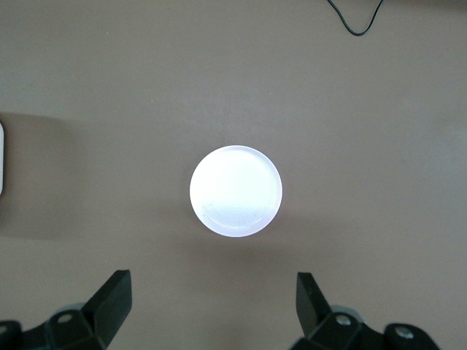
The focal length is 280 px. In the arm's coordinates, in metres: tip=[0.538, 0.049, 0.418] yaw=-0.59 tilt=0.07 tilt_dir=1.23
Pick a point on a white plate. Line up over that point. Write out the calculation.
White plate: at (236, 186)
Spot straight below the gripper: (231, 196)
Gap right in the image ≈ 0.009 m
Gap up in the image ≈ 0.021 m
Image right, in the arm's axes = (cos(yaw), sin(yaw)) = (cos(-0.59), sin(-0.59)) = (0.831, -0.556)
Image up, in the arm's axes = (-sin(yaw), cos(yaw)) = (0.556, 0.831)
Move = gap right * image right + gap up * image up = 0.009 * (0.831, -0.556) + 0.021 * (0.556, 0.831) = (0.019, 0.012) m
Goal = tip + move = (0.538, 0.049) + (0.019, 0.012) = (0.557, 0.061) m
Distance to move = sqrt(0.019^2 + 0.012^2) = 0.022 m
Already lined up (within 0.02 m)? 0.022 >= 0.02, so no
